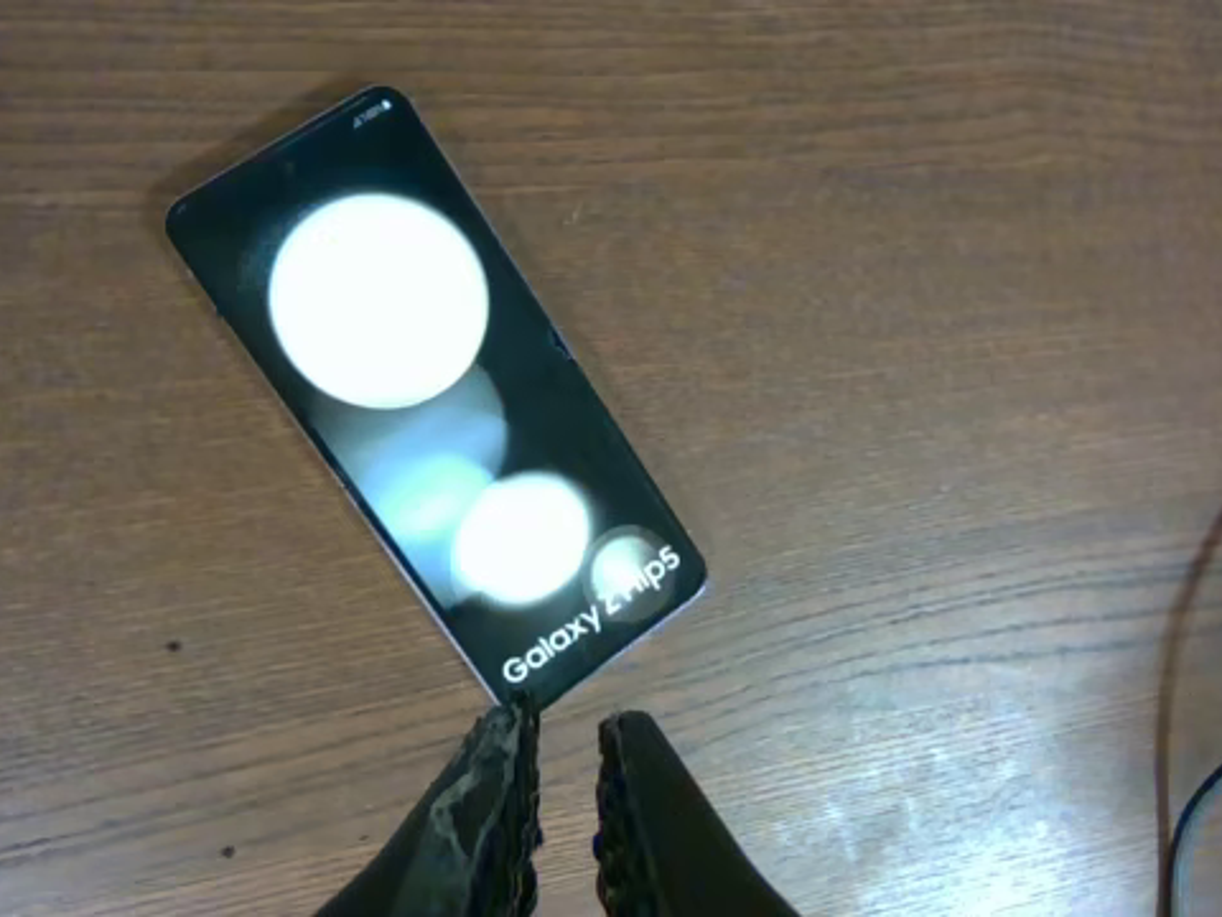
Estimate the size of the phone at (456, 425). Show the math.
Physical size ≈ 16.3 cm
Edge pixels: (272, 144), (609, 657)
Size in the image = √((609 − 272)² + (657 − 144)²) = 614 px
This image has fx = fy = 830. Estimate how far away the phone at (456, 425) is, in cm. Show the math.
Distance from the camera = focal length × physical size / size in the image = 830 × 16.3 / 614 = 22.0 cm
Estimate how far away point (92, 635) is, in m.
0.211
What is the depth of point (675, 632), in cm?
24.6
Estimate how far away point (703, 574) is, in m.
0.240
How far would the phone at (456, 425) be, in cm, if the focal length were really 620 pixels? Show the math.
Distance from the camera = focal length × physical size / size in the image = 620 × 16.3 / 614 = 16.5 cm
